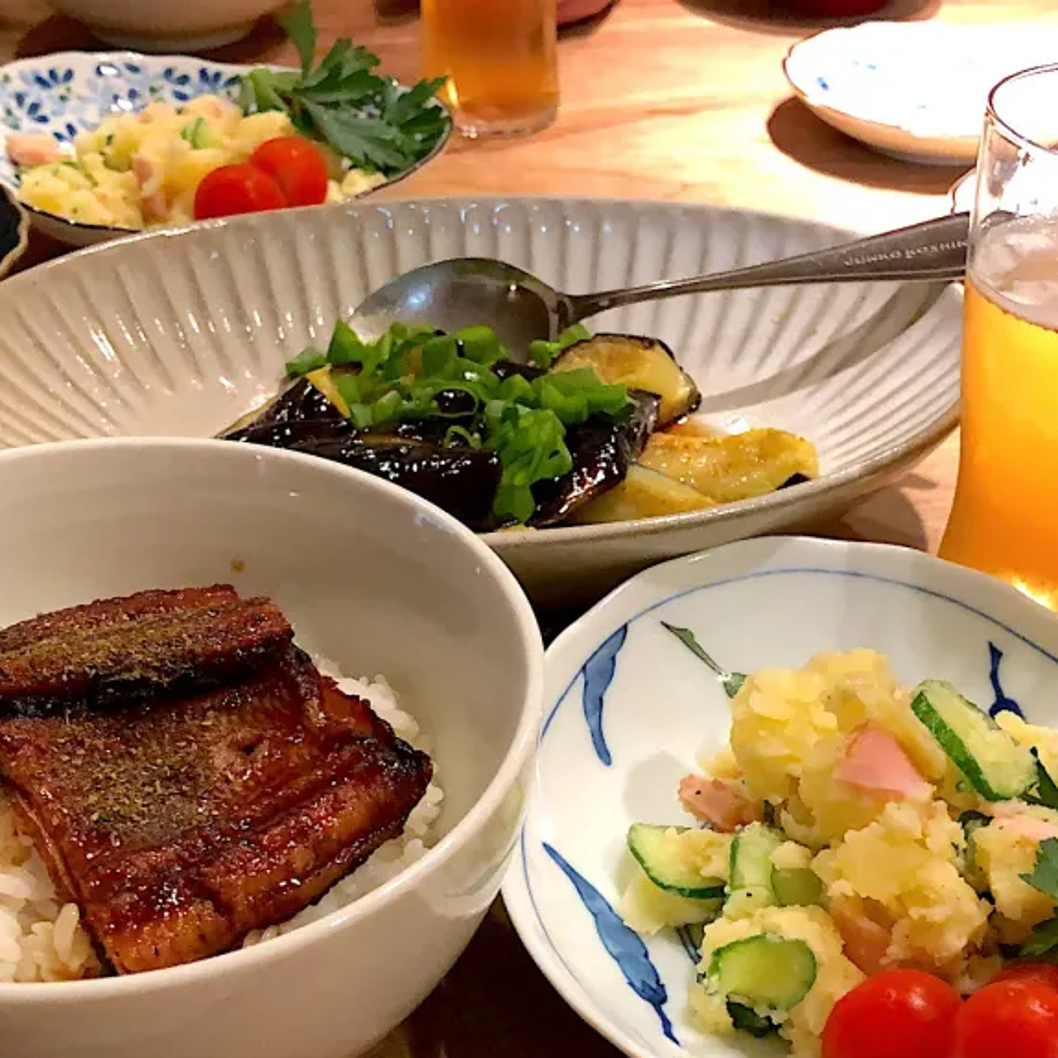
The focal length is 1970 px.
Of the silver spoon and the blue and white plate seen at (686, 716), the one nearer the lens is the blue and white plate.
From where the picture was taken, the grilled eel fillet seen at (205, 806) is about 32.2 centimetres away.
